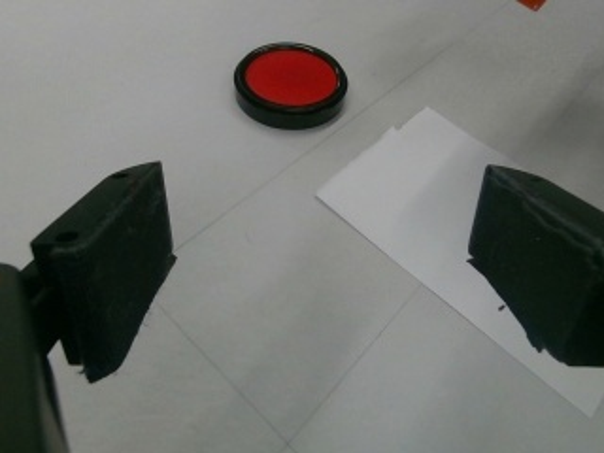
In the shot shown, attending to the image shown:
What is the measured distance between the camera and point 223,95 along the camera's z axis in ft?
0.824

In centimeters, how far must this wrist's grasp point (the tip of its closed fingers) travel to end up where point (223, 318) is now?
8.5

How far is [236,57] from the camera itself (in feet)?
0.899

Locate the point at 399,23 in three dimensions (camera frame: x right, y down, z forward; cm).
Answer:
(7.5, -15.6, 31.5)

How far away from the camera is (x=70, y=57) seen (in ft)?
0.850

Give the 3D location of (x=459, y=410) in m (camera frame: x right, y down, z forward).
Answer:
(0.061, 0.072, 0.160)

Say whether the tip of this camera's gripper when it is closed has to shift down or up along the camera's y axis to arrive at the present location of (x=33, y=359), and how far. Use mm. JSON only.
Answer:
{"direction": "down", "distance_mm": 22}

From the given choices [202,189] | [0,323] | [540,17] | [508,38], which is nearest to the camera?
[0,323]

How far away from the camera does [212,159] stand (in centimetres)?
22.1

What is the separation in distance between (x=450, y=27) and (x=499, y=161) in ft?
0.460

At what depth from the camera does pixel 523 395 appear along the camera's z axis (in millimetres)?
165

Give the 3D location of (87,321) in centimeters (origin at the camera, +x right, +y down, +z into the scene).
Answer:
(-3.8, 1.7, 7.2)

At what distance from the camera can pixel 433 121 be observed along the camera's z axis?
0.253 metres

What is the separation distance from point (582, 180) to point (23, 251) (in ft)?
0.964

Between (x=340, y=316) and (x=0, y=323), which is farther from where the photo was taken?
(x=340, y=316)

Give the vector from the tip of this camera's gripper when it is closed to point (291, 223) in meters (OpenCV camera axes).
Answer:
(-0.008, 0.003, 0.095)

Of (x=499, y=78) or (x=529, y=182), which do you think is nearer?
(x=529, y=182)

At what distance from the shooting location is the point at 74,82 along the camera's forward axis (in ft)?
0.808

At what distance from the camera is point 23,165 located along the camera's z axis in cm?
20.7

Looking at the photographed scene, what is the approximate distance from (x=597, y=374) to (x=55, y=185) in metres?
0.262

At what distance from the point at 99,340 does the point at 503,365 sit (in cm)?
16.0

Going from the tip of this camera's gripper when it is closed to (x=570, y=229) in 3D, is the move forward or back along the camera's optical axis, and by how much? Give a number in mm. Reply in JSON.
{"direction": "back", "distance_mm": 37}

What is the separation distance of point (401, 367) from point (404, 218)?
7.6 cm

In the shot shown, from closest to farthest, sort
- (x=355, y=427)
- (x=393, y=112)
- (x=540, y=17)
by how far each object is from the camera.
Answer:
(x=355, y=427), (x=393, y=112), (x=540, y=17)

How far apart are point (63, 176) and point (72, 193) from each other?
1.3cm

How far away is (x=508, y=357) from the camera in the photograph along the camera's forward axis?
174mm

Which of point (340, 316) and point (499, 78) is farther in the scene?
point (499, 78)
